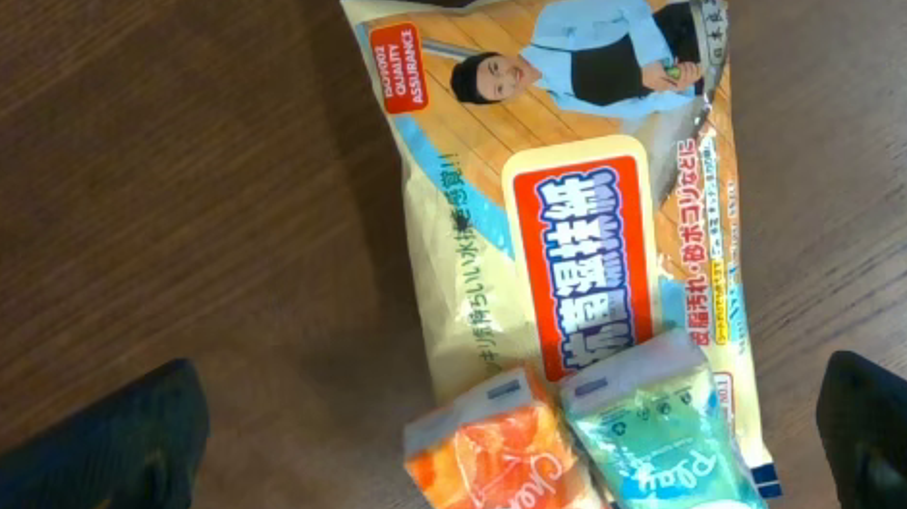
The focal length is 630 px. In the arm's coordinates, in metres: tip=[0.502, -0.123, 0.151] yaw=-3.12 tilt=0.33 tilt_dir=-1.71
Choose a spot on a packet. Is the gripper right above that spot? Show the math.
Packet: pixel (577, 60)
Going straight down, the gripper lands at: (496, 219)
Error right in the picture ≈ 0.026 m
Error up in the picture ≈ 0.053 m
Picture right, in the arm's axes = (cos(yaw), sin(yaw)) = (cos(-3.12), sin(-3.12)) = (-1.000, -0.022)
Picture up, in the arm's axes = (-sin(yaw), cos(yaw)) = (0.022, -1.000)
Move = error right × picture right + error up × picture up = 0.026 × (-1.000, -0.022) + 0.053 × (0.022, -1.000) = (-0.025, -0.054) m
Target = tip + move = (0.502, -0.123) + (-0.025, -0.054) = (0.477, -0.177) m
Distance to move = √((-0.025)² + (-0.054)²) = 0.060 m
Lined up (within 0.02 m)? 0.060 ≥ 0.02, so no
